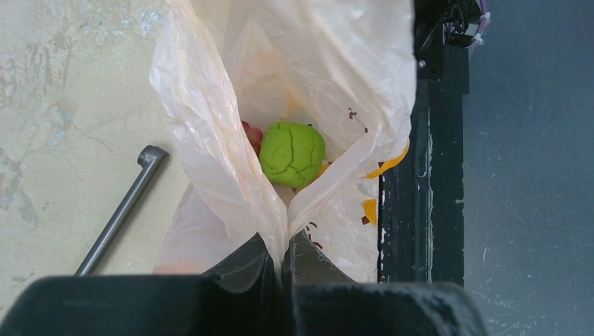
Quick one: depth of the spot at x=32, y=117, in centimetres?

It's 30.2 cm away.

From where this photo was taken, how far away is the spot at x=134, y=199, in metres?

Its depth is about 0.292 m.

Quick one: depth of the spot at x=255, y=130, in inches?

Around 11.9 in.

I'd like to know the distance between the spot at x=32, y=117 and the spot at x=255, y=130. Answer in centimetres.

I'd say 22.7 cm.

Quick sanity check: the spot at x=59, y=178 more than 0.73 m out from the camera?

No.

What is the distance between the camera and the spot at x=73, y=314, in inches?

The camera is 1.2 in from the spot at x=73, y=314.

